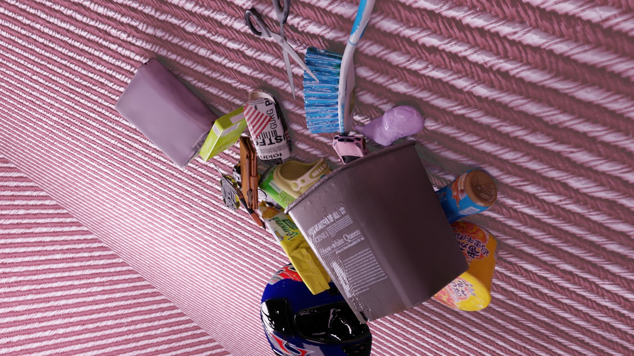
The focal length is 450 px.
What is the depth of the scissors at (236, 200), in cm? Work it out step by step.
Edges: (215, 166), (264, 228)
Actual size across the view: about 18.4 cm
Size in pixels = sqrt((264 - 215)^2 + (228 - 166)^2) = 79 px
Depth = focal length * actual size / size in pixels = 450 * 18.4 / 79 = 104.8 cm
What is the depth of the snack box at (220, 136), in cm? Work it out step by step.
Edges: (199, 152), (246, 123)
Actual size across the view: about 11.5 cm
Size in pixels = sqrt((246 - 199)^2 + (152 - 123)^2) = 55 px
Depth = focal length * actual size / size in pixels = 450 * 11.5 / 55 = 94.1 cm
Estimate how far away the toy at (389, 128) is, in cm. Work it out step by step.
Edges: (366, 137), (420, 113)
Actual size across the view: about 9.2 cm
Size in pixels = sqrt((420 - 366)^2 + (137 - 113)^2) = 59 px
Depth = focal length * actual size / size in pixels = 450 * 9.2 / 59 = 70.2 cm
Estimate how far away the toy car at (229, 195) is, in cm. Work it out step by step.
Edges: (224, 175), (235, 210)
Actual size across the view: about 9.4 cm
Size in pixels = sqrt((235 - 224)^2 + (210 - 175)^2) = 37 px
Depth = focal length * actual size / size in pixels = 450 * 9.4 / 37 = 114.3 cm
